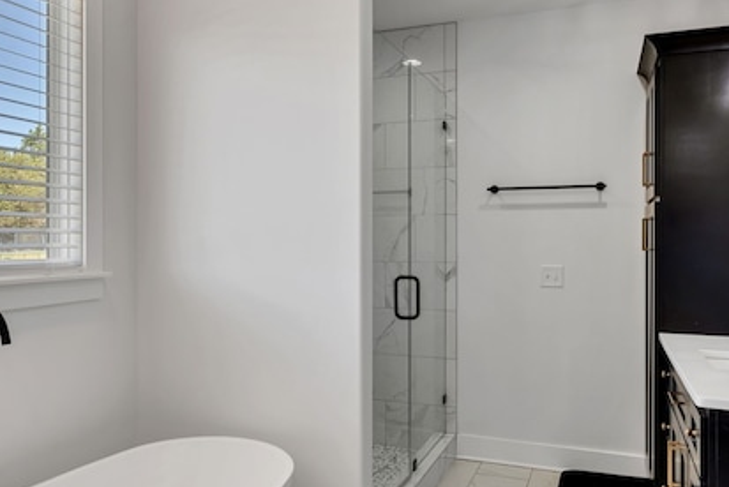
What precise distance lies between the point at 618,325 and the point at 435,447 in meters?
1.20

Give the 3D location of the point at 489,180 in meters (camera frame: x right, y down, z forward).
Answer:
(0.73, -0.37, 3.47)

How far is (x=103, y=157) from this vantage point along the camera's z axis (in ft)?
7.72

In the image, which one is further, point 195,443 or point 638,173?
point 638,173

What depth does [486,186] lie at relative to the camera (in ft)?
11.4

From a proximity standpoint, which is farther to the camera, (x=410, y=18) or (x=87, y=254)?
(x=410, y=18)

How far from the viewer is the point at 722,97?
97.6 inches

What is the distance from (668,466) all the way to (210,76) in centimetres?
248

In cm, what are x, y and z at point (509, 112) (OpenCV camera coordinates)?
(83, -76, 342)

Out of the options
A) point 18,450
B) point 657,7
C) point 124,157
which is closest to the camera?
point 18,450

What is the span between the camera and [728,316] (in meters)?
2.51

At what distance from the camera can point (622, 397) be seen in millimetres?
3227

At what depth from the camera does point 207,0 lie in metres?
2.37

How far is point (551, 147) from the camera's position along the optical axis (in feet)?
10.9

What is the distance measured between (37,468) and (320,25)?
1.85 metres

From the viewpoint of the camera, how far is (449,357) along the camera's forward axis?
11.8 feet

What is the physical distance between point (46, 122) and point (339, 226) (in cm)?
114

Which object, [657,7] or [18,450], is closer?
[18,450]

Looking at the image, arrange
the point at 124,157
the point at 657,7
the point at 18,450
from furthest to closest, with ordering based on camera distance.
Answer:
the point at 657,7
the point at 124,157
the point at 18,450

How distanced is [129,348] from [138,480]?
23.7 inches

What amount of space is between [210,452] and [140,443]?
1.80 ft

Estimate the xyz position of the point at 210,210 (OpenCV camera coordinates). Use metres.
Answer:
(-0.61, -0.13, 2.38)

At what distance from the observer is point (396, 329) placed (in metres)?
3.14
